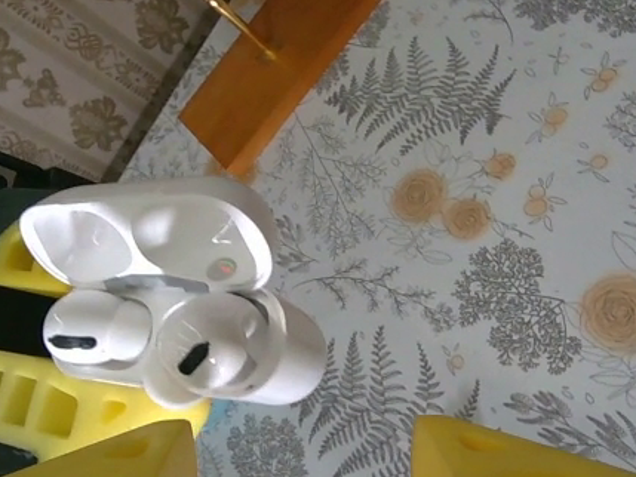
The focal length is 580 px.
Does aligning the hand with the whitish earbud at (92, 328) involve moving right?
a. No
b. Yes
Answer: a
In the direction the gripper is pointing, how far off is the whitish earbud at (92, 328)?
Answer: 2.5 cm
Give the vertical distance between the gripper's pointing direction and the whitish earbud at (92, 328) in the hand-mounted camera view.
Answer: 0.5 cm up
